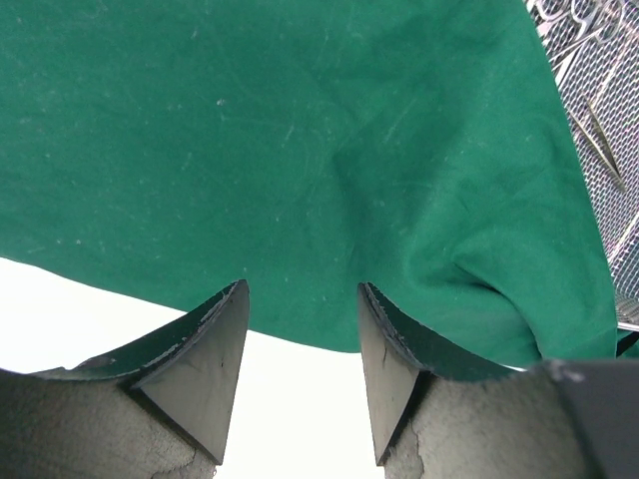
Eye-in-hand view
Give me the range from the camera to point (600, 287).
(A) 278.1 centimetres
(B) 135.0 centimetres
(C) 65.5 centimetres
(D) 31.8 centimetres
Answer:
(D)
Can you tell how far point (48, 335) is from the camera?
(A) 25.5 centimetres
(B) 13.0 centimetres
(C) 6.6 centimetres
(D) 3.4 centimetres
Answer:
(A)
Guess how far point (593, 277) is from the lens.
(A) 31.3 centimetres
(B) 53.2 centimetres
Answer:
(A)
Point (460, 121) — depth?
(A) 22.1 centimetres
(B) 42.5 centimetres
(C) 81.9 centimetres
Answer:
(A)
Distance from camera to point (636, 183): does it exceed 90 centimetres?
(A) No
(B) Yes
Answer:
(A)
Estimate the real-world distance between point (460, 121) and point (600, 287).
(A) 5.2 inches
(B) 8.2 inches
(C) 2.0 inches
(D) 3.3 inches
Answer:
(B)
